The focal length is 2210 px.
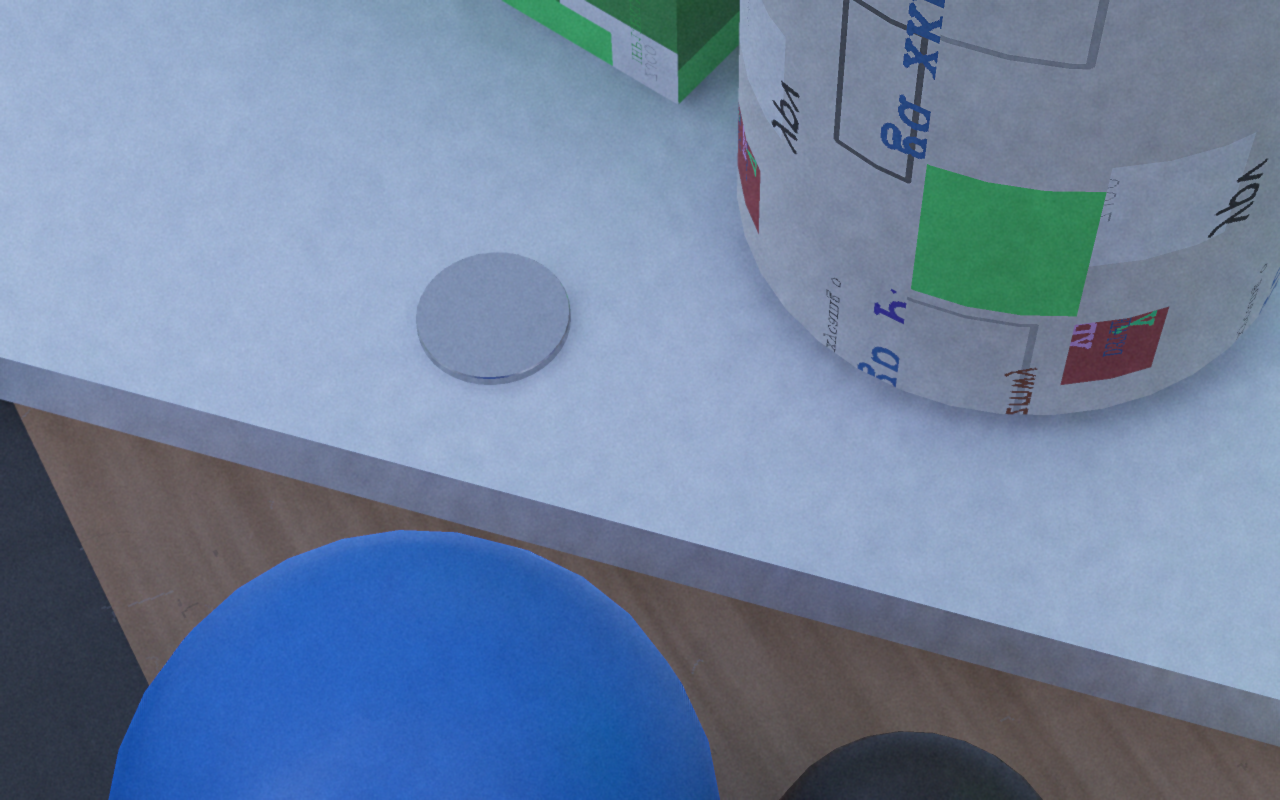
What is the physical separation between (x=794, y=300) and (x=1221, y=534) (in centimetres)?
6.8

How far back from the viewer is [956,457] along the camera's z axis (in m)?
0.316

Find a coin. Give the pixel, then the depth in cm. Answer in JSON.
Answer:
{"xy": [493, 318], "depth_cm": 32.9}

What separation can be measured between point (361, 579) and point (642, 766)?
1.47 inches

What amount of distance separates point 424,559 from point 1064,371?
100mm

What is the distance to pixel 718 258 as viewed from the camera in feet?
1.103

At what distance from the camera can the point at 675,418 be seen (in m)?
0.321

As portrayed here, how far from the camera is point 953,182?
0.897 feet

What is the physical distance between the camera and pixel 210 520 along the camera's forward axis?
1.079ft

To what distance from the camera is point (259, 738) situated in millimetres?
233

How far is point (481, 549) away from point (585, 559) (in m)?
0.069

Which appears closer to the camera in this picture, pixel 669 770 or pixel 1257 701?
pixel 669 770

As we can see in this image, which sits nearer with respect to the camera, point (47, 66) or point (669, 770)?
point (669, 770)

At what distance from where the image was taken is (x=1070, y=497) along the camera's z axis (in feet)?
1.023

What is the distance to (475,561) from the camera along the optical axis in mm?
251

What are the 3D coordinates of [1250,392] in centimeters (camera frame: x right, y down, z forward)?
(8.9, -0.1, 32.0)

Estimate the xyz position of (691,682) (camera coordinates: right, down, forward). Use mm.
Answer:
(7, 40, 312)

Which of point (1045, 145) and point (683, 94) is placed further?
point (683, 94)
